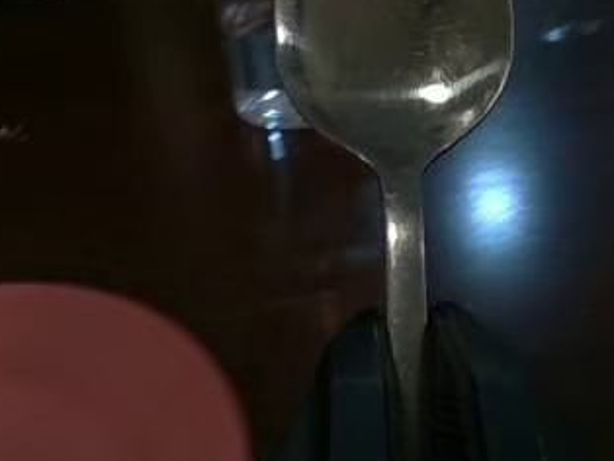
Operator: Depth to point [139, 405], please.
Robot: Its depth is about 9.1 inches.
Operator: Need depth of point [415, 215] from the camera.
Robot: I'd estimate 4.9 inches.
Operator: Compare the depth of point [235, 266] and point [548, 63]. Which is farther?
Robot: Point [548, 63] is further away.
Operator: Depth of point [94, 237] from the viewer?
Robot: It's about 13.4 inches away.
